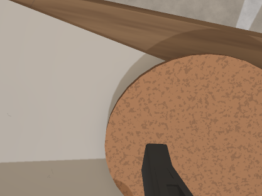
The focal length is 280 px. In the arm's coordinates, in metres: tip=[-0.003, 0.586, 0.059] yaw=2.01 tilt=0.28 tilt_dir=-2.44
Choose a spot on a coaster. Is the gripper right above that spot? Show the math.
Coaster: pixel (205, 132)
Going straight down, the gripper lands at: (77, 123)
Gap right in the image ≈ 0.065 m
Gap up in the image ≈ 0.002 m
Image right, in the arm's axes = (cos(yaw), sin(yaw)) = (cos(2.01), sin(2.01)) = (-0.425, 0.905)
Image up, in the arm's axes = (-sin(yaw), cos(yaw)) = (-0.905, -0.425)
Move = gap right · image right + gap up · image up = 0.065 · (-0.425, 0.905) + 0.002 · (-0.905, -0.425) = (-0.029, 0.058) m
Goal = tip + move = (-0.003, 0.586) + (-0.029, 0.058) = (-0.032, 0.644) m
Length of the move = √((-0.029)² + 0.058²) = 0.065 m
Lined up (within 0.02 m)? 0.065 ≥ 0.02, so no
